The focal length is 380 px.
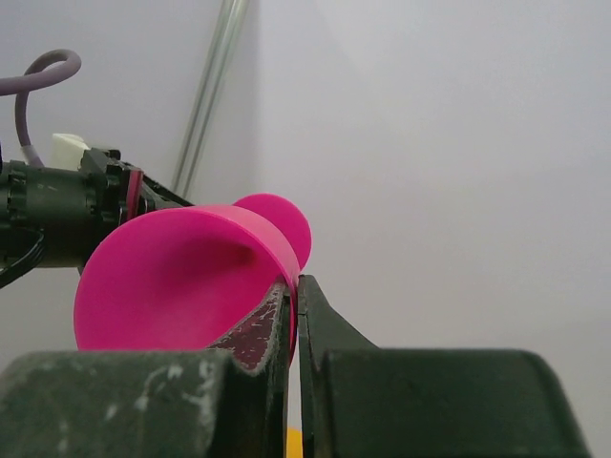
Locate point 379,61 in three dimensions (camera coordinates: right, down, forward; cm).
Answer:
(11.4, -26.3, 57.4)

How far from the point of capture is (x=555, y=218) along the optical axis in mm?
459

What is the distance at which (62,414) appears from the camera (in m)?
0.030

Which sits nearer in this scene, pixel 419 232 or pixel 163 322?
pixel 163 322

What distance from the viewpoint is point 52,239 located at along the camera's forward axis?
18.7 cm

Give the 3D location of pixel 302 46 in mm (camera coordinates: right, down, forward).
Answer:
(-6, -321, 643)

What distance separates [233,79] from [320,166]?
0.872 feet

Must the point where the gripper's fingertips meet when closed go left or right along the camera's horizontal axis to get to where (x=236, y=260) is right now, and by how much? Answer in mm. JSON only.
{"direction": "left", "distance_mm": 29}

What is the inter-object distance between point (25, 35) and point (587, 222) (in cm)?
75.4

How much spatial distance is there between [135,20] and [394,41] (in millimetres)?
412

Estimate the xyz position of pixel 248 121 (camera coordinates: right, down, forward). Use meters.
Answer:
(-0.106, -0.206, 0.697)

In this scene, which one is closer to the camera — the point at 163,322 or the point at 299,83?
the point at 163,322

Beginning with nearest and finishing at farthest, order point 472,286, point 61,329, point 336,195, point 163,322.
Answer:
point 163,322
point 472,286
point 336,195
point 61,329

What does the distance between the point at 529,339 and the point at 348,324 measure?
1.558ft

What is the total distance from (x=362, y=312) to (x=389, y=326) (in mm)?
47

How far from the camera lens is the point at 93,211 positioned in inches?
7.79

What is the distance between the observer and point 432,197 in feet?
1.747

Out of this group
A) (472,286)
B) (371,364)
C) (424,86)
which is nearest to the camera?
(371,364)

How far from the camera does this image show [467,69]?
51.2 cm

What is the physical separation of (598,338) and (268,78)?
625 millimetres

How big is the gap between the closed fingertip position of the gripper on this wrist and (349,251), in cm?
45.1

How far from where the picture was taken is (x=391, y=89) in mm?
563

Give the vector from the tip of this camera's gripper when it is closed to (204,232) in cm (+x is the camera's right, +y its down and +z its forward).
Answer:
(-3.8, -2.0, 0.5)

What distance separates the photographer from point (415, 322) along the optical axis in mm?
540

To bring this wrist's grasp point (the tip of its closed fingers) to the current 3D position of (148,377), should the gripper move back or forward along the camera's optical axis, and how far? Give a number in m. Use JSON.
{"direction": "back", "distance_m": 0.117}

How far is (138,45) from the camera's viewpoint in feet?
1.990

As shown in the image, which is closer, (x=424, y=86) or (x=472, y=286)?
(x=472, y=286)
